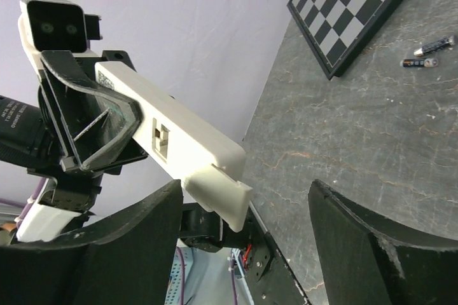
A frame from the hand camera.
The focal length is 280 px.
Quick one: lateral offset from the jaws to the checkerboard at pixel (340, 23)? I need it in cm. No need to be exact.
right by 15 centimetres
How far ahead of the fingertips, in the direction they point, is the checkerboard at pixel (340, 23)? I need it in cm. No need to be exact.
around 36 centimetres
